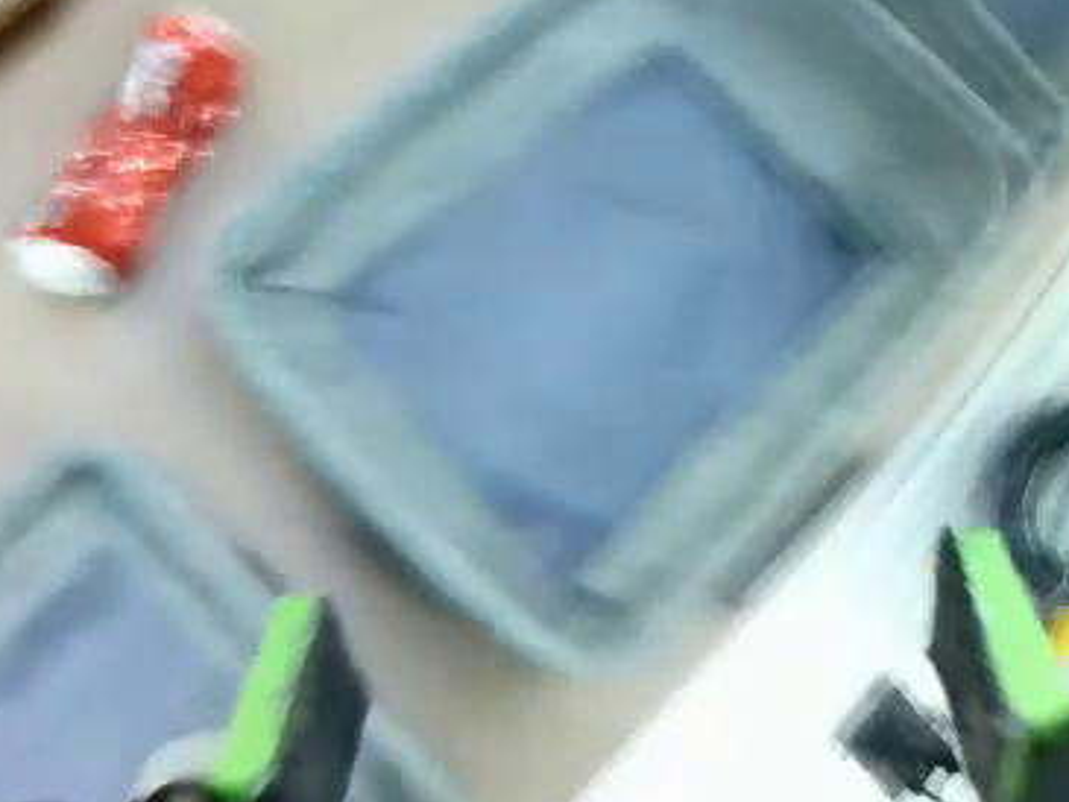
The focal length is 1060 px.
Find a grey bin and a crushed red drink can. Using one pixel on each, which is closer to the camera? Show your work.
Grey bin: at (578, 314), depth ≈ 48.1 cm
Crushed red drink can: at (83, 241), depth ≈ 39.2 cm
Comparison: 39.2 < 48.1
Answer: crushed red drink can
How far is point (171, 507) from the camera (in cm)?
34.9
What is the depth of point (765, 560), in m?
0.487
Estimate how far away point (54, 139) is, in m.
0.440
